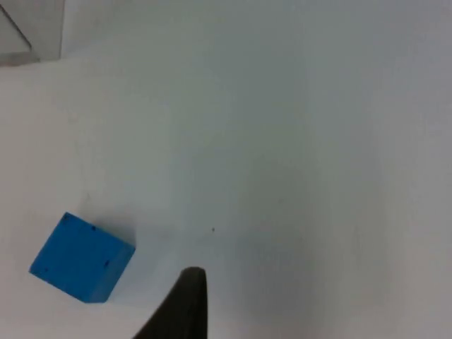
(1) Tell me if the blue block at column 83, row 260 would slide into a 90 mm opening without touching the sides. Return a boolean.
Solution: true
